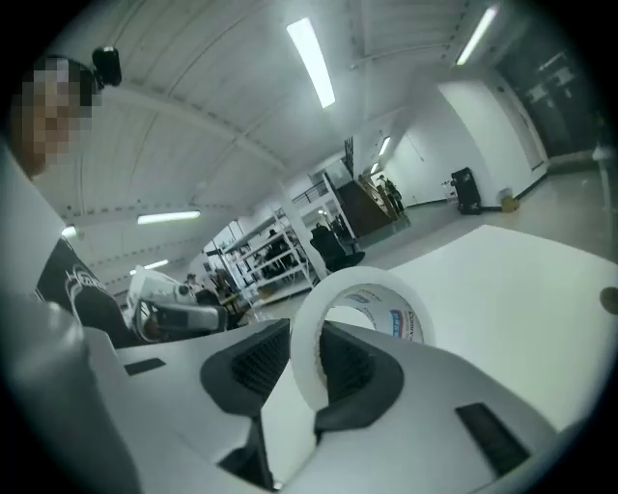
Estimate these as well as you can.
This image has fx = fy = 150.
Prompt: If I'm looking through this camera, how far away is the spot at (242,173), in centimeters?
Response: 236.6 centimeters

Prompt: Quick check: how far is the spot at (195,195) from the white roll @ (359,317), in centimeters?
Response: 297.0 centimeters

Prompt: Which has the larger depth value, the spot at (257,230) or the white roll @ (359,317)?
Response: the spot at (257,230)

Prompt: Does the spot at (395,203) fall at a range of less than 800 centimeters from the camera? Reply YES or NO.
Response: YES

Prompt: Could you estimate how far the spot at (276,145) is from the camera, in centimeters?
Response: 211.4 centimeters

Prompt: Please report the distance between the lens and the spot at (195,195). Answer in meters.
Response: 2.119 meters

